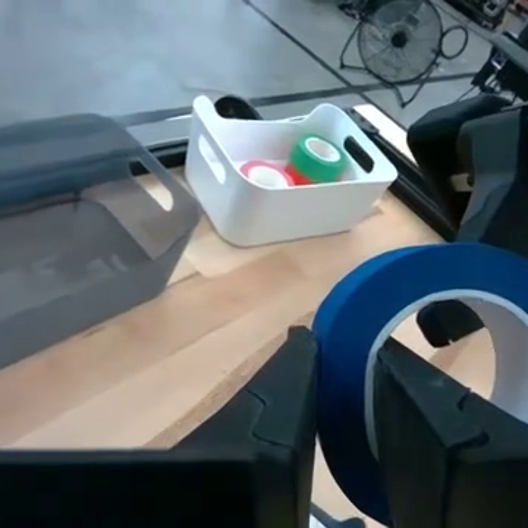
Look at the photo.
The physical width of the white bin near <267, 207> comes out to 236 millimetres.
Looking through the camera, the white bin near <267, 207> is about 462 millimetres away.
